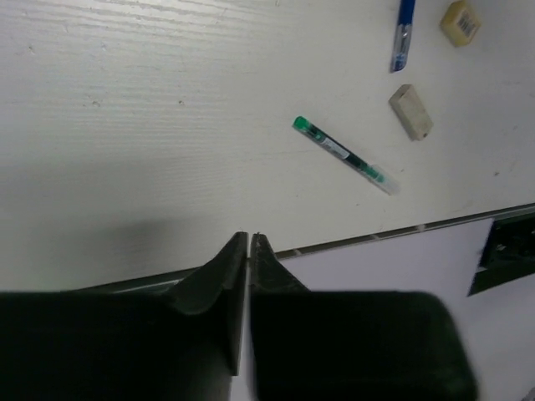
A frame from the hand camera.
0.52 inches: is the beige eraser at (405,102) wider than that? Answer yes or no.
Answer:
Yes.
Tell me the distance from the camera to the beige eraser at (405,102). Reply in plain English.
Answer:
Looking through the camera, the beige eraser at (405,102) is about 11.5 inches away.
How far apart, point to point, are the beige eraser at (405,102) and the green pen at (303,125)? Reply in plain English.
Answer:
The straight-line distance between the beige eraser at (405,102) and the green pen at (303,125) is 4.0 inches.
